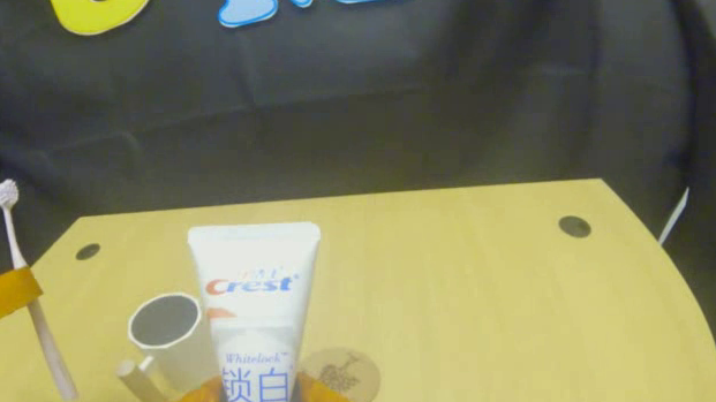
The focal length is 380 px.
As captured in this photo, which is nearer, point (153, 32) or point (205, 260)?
point (205, 260)

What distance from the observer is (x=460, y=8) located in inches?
19.63

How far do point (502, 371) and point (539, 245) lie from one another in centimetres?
21.9

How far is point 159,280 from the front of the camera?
1.454 ft

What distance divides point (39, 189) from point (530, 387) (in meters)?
1.128

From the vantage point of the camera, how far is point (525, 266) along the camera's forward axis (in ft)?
1.385

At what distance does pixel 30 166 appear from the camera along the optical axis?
688 mm

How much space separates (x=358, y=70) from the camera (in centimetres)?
58.1

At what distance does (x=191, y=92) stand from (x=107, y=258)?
38.1 cm

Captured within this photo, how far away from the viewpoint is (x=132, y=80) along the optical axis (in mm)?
607

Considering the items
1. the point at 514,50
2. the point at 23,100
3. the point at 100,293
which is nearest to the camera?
the point at 100,293

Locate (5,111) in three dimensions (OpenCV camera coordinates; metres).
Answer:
(-0.880, -0.302, 0.608)

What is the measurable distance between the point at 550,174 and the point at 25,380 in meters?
0.888

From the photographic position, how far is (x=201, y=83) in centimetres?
61.4

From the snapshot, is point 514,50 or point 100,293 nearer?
point 100,293

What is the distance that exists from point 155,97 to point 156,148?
12.4cm

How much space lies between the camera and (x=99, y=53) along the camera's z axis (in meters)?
0.576

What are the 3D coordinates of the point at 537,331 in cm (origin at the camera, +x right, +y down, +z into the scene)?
(19.6, 14.2, 33.1)

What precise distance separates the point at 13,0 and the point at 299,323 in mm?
1054

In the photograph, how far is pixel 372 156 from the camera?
0.654 metres

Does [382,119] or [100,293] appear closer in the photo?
[100,293]

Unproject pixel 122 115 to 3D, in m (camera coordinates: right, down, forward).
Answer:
(-0.475, -0.216, 0.642)

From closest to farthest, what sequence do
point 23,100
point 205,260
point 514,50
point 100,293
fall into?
point 205,260 < point 100,293 < point 514,50 < point 23,100
